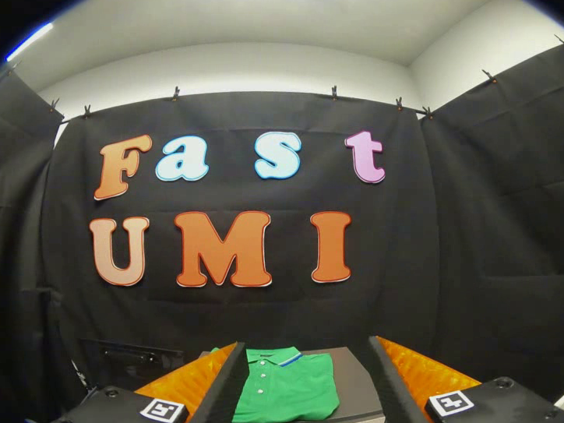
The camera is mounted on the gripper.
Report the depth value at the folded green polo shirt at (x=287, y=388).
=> 13.2 in
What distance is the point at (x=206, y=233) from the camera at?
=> 37.8 in
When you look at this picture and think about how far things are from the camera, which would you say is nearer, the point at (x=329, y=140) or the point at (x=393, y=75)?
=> the point at (x=329, y=140)
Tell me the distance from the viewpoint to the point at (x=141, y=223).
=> 37.2 in
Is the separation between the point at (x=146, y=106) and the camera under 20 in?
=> nope
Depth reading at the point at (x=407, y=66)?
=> 69.0 in
